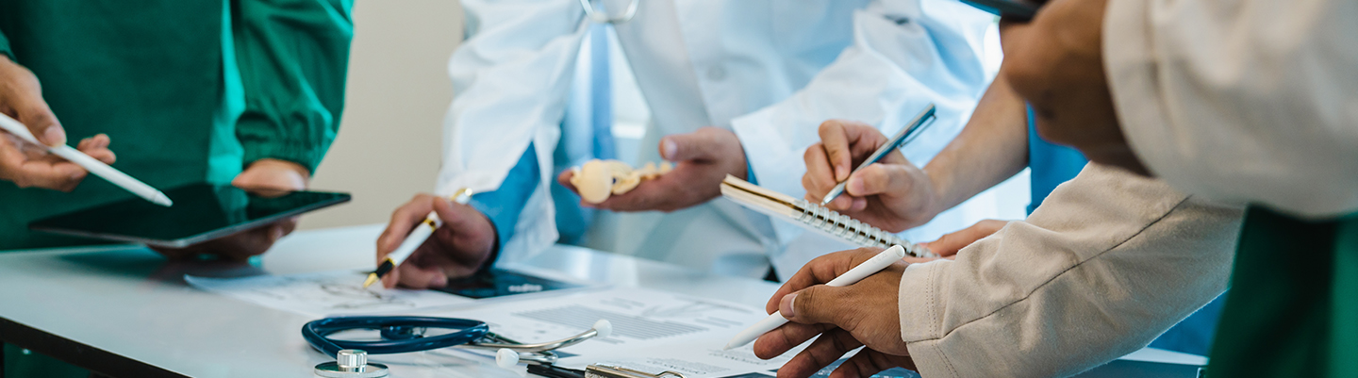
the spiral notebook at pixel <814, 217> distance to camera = 32.9 inches.
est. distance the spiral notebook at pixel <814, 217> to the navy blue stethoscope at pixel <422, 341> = 11.5 inches.
